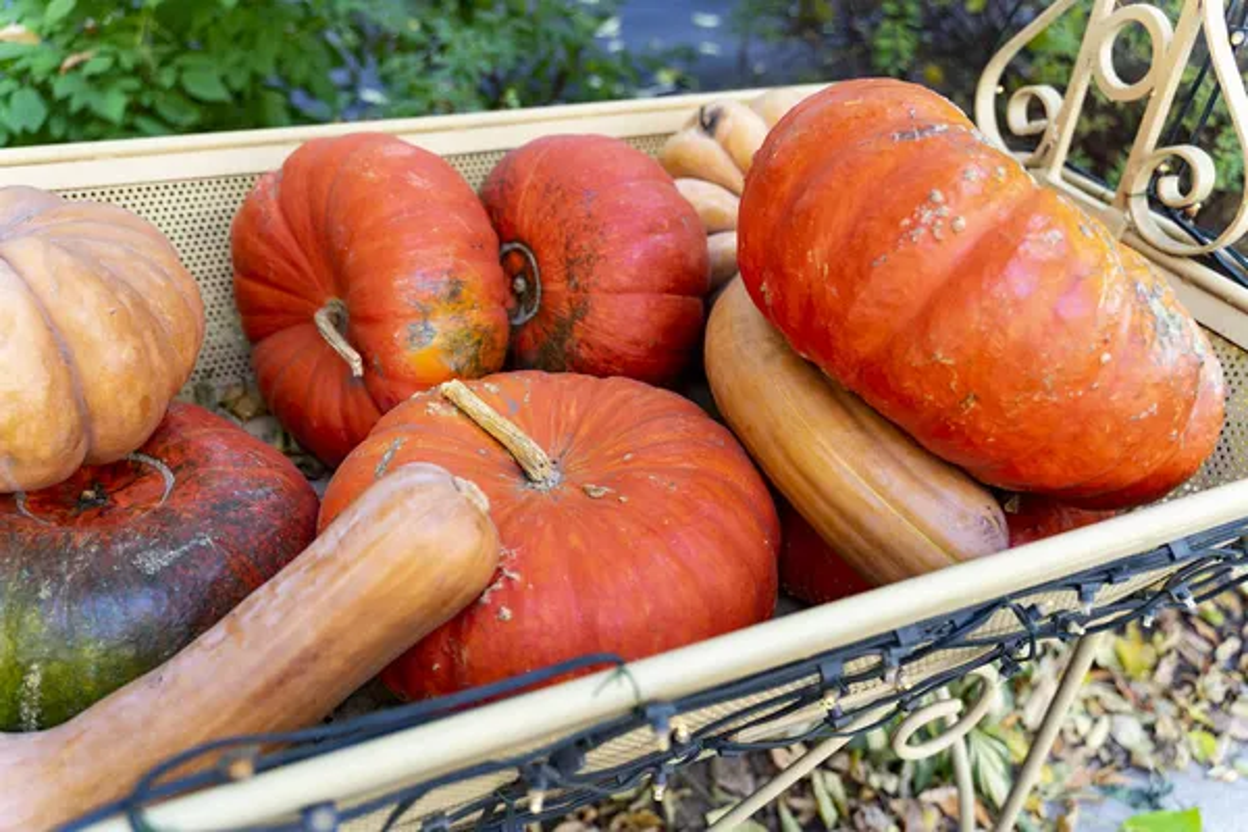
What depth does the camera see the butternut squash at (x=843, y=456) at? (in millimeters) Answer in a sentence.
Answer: The butternut squash at (x=843, y=456) lies at roughly 1025 mm from the camera.
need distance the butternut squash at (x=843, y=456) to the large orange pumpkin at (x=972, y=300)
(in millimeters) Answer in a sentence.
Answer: The distance separating the butternut squash at (x=843, y=456) and the large orange pumpkin at (x=972, y=300) is roughly 144 mm.
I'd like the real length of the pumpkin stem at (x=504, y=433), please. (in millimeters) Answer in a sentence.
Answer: End to end, the pumpkin stem at (x=504, y=433) spans about 99 mm.
